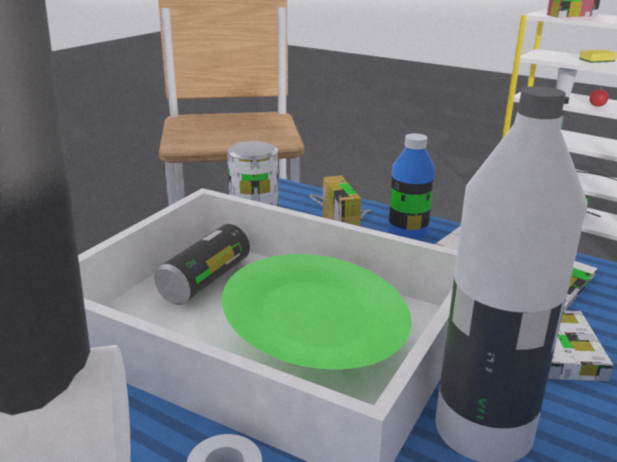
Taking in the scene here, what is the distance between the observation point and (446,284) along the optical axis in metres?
0.746

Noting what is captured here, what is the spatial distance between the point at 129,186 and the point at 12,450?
2.568 metres

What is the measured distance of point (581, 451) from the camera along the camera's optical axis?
0.560m

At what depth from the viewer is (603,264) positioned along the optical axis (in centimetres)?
86.3

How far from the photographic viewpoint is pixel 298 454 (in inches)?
21.58

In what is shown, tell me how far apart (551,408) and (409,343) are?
0.156 m

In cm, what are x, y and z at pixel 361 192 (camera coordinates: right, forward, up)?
(23.4, 281.7, 17.2)

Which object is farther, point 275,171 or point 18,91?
point 275,171

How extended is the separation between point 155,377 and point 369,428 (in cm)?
22.3

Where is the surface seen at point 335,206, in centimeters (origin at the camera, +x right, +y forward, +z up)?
(3.7, 89.5, 3.4)

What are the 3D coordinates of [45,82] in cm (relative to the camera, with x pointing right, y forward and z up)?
(-14.8, 35.9, 8.4)

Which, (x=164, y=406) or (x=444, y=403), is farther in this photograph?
(x=164, y=406)

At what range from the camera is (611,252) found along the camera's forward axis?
7.648 feet

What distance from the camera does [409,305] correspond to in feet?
2.498

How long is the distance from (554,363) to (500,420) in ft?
0.477

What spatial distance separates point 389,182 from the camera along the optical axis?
2.927 m

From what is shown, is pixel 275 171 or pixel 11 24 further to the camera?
pixel 275 171

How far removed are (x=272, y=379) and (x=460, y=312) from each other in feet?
0.535

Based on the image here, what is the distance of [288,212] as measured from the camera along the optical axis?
822mm

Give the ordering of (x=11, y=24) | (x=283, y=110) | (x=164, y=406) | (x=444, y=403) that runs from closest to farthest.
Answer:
1. (x=11, y=24)
2. (x=444, y=403)
3. (x=164, y=406)
4. (x=283, y=110)

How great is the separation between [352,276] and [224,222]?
0.763 feet

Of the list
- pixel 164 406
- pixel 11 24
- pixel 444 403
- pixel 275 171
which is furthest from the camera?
pixel 275 171

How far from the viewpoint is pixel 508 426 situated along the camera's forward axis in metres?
0.527
